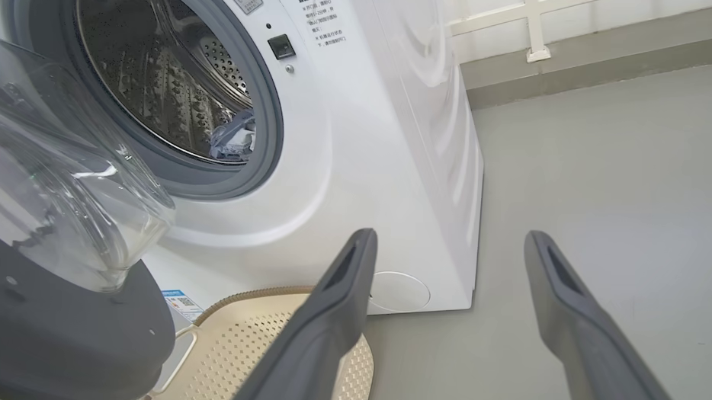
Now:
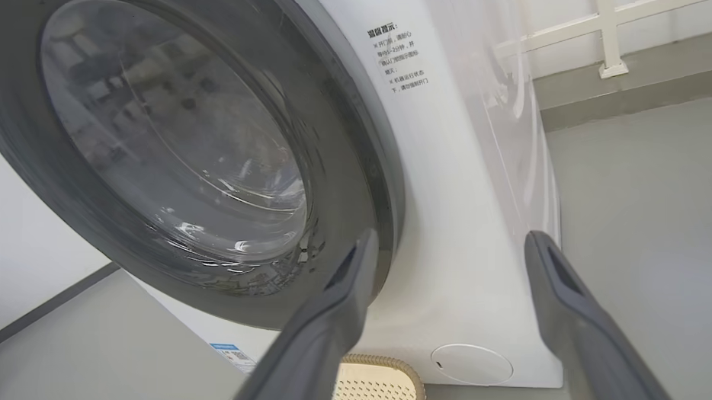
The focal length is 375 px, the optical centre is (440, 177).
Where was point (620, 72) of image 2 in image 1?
[544, 56]
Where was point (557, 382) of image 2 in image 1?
[466, 303]
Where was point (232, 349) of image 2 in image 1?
[178, 295]
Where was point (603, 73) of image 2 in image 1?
[529, 57]
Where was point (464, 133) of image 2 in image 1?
[375, 82]
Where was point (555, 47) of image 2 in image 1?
[490, 32]
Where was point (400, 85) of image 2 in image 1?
[324, 41]
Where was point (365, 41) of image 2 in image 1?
[295, 5]
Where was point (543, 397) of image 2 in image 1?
[457, 319]
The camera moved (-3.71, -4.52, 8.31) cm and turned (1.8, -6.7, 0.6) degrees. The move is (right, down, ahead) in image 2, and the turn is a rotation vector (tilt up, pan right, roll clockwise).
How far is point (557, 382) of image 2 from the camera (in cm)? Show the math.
In image 1: (466, 303)
Lens distortion: small
Without the rotation = (466, 303) rotated by (-1.8, 6.7, -0.6) degrees = (513, 318)
Disparity in y = 318 − 382 = -64 px
Pixels from centre = 318 − 177 = 141 px
Depth = (focal length × move down − pixels from centre × move ahead) ÷ disparity = (375 × (-4.52) − 141 × 8.31) ÷ (-64) = (-1695 − 1171.71) ÷ (-64) = -2866.71 ÷ (-64) = 44.8 cm
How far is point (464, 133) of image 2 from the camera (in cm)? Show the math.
In image 1: (375, 82)
Lens distortion: small
Without the rotation = (375, 82) rotated by (-1.8, 6.7, -0.6) degrees = (419, 96)
Disparity in x = 419 − 464 = -45 px
Pixels from centre = 419 − 440 = -21 px
Depth = (focal length × move right − pixels from centre × move ahead) ÷ disparity = (375 × (-3.71) − (-21) × 8.31) ÷ (-45) = (-1391.25 − (-174.51)) ÷ (-45) = -1216.74 ÷ (-45) = 27.0 cm
